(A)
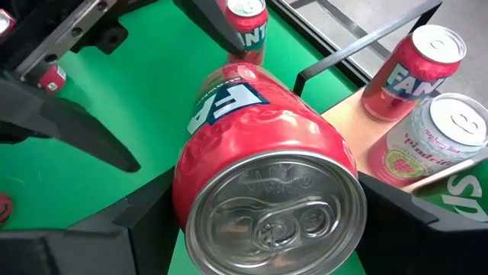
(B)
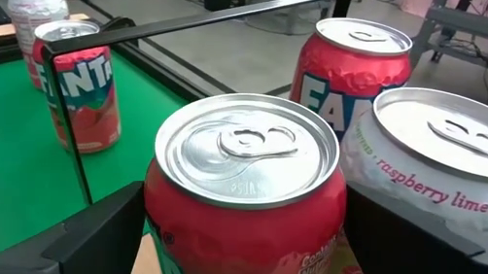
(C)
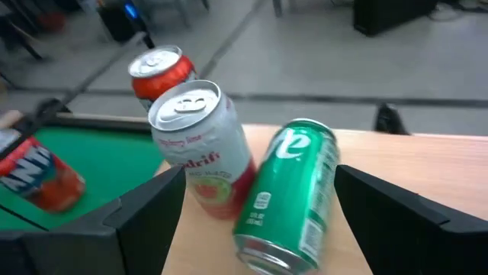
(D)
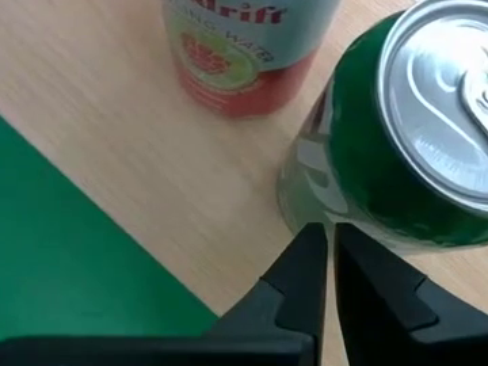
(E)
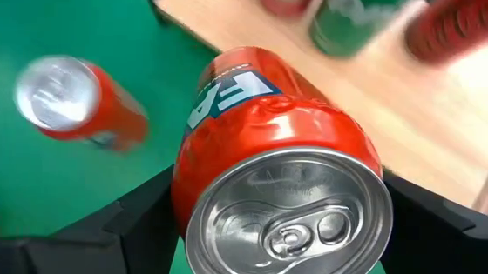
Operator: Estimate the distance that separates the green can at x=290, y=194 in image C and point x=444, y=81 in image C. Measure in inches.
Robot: Roughly 70.0 in.
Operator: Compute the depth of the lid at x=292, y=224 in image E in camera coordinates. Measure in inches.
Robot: Roughly 2.9 in.
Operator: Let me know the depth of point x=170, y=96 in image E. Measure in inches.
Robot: Estimated at 13.1 in.
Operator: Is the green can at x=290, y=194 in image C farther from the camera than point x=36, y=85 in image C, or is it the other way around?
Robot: Point x=36, y=85 in image C is the more distant one.
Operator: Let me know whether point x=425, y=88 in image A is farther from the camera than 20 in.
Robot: no
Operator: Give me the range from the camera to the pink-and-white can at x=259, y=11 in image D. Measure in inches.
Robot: The camera is 4.8 in from the pink-and-white can at x=259, y=11 in image D.
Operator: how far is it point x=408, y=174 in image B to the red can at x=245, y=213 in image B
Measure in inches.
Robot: About 2.2 in.
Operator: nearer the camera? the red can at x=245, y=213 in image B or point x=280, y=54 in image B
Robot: Closer: the red can at x=245, y=213 in image B
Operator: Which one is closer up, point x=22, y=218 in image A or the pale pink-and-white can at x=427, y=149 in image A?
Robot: Should be the pale pink-and-white can at x=427, y=149 in image A.
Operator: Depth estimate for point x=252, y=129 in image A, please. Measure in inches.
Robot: 2.6 in.
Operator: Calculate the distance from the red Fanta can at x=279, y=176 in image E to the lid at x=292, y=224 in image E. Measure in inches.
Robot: About 0.6 in, straight-line.
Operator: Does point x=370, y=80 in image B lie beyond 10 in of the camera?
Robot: no
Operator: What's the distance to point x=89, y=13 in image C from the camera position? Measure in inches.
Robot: Roughly 155.7 in.
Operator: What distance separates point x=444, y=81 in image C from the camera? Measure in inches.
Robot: The camera is 57.2 in from point x=444, y=81 in image C.
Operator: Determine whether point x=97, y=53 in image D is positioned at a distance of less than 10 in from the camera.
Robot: yes
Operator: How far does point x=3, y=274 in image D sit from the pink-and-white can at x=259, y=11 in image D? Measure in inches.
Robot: Close to 7.8 in.
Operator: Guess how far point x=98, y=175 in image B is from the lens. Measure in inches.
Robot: Close to 11.7 in.
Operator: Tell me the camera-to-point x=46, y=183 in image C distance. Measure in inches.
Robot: About 12.8 in.
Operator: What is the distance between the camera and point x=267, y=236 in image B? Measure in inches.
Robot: Estimated at 3.1 in.
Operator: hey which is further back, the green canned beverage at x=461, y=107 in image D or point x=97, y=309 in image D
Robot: Point x=97, y=309 in image D is more distant.
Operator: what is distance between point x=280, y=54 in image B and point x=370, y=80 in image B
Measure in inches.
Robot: Looks like 96.8 in.
